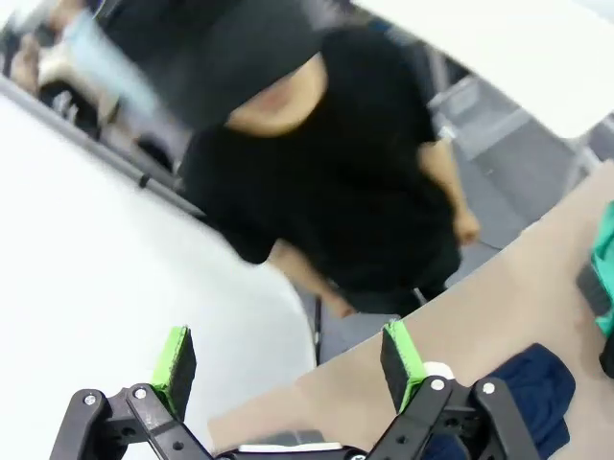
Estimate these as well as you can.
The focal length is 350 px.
(1) Please tell me the depth of pixel (163, 303) as seen from the camera. (in metres)
Solution: About 1.14 m
(2) Please tell me the depth of pixel (486, 70) as seen from the camera. (in metres)
Solution: About 0.84 m
(3) Please tell me the depth of pixel (517, 316) as seen from the camera. (in metres)
Solution: About 0.58 m
